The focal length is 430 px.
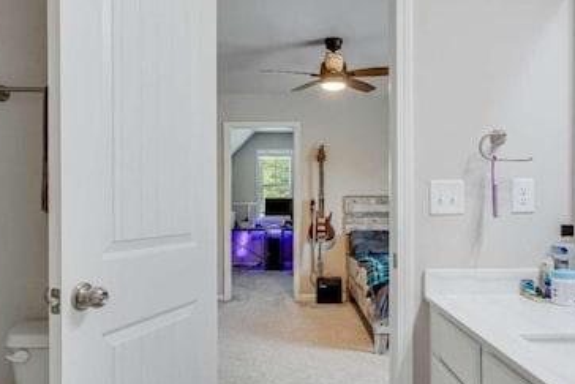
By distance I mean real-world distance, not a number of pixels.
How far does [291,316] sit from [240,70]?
2.68 m

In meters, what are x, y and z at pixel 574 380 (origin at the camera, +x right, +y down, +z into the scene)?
(0.58, 0.38, 0.81)

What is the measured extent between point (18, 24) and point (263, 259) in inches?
278

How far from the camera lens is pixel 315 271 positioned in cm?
551

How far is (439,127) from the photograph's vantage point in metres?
1.67

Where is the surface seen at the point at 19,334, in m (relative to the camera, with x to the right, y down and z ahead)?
(-0.90, 0.49, 1.55)

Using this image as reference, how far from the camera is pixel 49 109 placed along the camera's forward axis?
3.63 feet

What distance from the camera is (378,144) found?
18.4ft

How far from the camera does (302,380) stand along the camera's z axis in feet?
9.49

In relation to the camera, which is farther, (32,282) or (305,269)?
(305,269)

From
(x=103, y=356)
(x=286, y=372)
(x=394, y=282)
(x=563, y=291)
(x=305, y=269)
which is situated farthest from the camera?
(x=305, y=269)

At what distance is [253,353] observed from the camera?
137 inches

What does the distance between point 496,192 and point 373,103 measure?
13.4 feet

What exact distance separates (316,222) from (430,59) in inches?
155

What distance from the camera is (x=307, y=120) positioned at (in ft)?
18.4

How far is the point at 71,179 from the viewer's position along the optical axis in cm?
111

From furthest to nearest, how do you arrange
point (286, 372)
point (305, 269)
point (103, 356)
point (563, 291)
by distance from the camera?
point (305, 269) → point (286, 372) → point (563, 291) → point (103, 356)

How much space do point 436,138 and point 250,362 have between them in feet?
7.68

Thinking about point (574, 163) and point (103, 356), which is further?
point (574, 163)

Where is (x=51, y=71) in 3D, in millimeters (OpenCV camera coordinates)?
(-554, -283, 1109)

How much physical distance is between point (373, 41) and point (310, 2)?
99cm

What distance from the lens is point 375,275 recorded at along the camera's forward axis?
3.85 metres

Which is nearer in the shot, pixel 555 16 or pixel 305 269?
pixel 555 16
